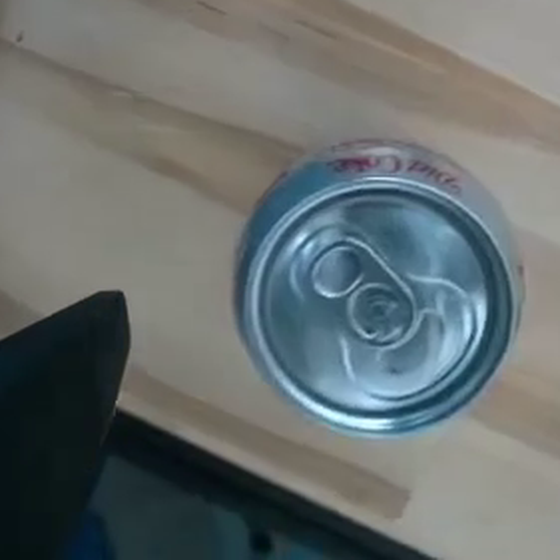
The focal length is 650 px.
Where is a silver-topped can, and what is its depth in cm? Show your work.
Pixel: (379, 285)
Edges: (379, 140), (379, 435)
Span in the image = 435 - 140 = 295 px
Physical span ≈ 6.1 cm
Distance from the camera = focal length × physical span / span in the image = 650 × 6.1 / 295 = 13.4 cm
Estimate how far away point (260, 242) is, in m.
0.13
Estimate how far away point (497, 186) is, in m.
0.25
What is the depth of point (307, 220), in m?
0.13
